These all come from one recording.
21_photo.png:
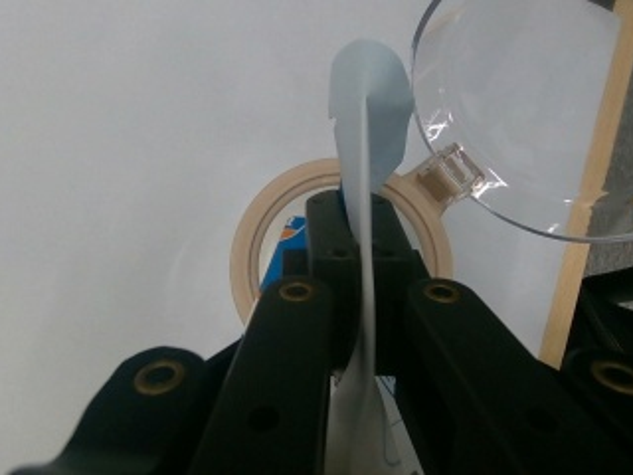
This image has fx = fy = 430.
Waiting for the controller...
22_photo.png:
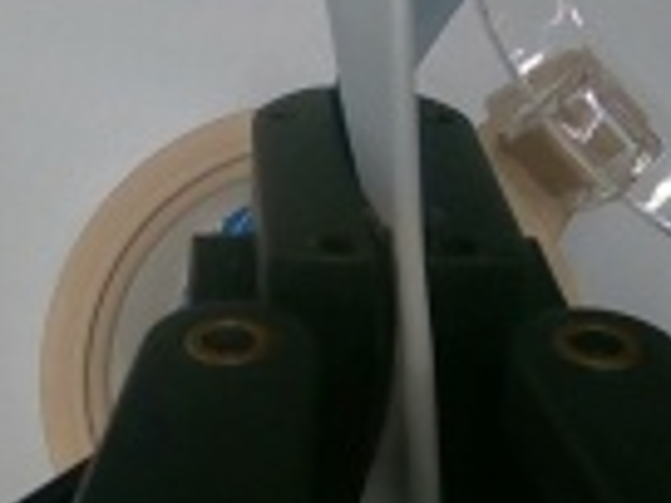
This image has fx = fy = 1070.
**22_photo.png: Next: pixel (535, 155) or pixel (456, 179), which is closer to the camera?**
pixel (456, 179)

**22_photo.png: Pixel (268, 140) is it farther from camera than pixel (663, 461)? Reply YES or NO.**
YES

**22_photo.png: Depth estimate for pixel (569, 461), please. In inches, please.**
2.7

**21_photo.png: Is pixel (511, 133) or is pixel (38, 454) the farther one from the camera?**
pixel (511, 133)

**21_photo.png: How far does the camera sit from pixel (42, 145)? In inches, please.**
9.2

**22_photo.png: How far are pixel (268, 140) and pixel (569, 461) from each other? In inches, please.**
2.3

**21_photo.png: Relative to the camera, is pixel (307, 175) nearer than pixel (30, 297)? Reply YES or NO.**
YES

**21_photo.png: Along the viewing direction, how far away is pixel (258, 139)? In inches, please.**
9.8

